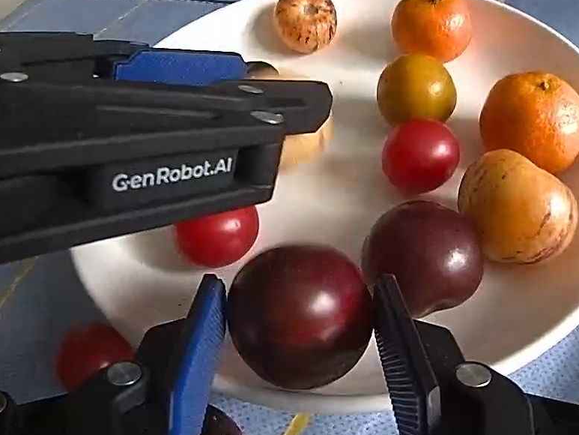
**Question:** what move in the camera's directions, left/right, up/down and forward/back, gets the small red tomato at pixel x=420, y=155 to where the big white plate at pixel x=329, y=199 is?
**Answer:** Left by 3.4 centimetres, then down by 1.8 centimetres, then forward by 2.3 centimetres.

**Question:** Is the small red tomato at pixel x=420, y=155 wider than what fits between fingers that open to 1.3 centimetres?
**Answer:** Yes.

